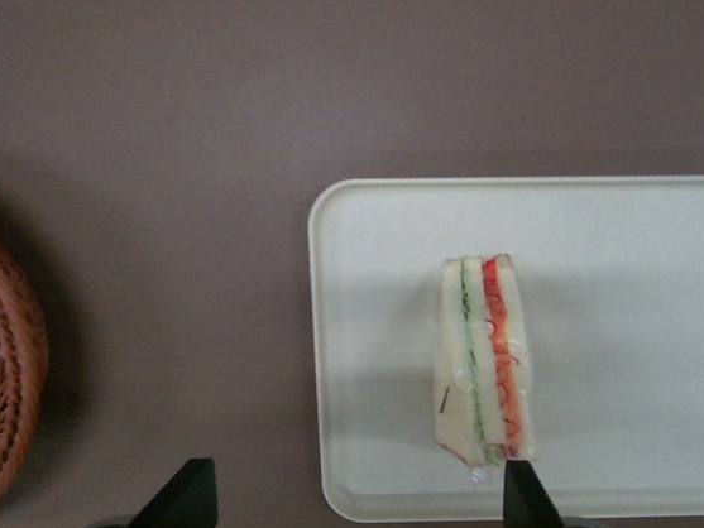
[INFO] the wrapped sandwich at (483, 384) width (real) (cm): 6.0
